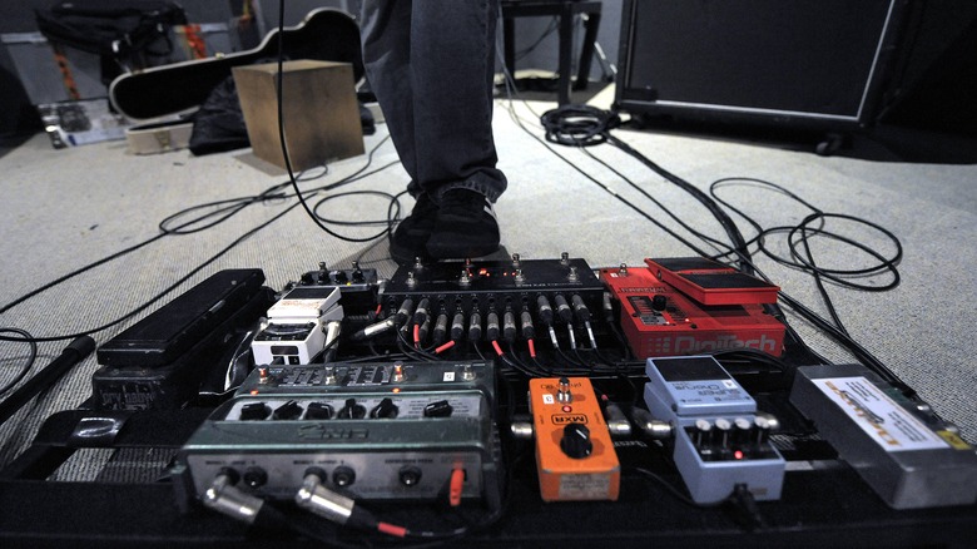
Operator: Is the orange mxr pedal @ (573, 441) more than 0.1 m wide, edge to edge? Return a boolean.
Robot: false
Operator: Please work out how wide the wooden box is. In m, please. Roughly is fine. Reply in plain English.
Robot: Probably around 0.3 m.
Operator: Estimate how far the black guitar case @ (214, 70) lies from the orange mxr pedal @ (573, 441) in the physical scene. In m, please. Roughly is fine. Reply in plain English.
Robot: About 2.0 m, straight-line.
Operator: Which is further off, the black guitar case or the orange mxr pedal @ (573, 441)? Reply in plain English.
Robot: The black guitar case is further away.
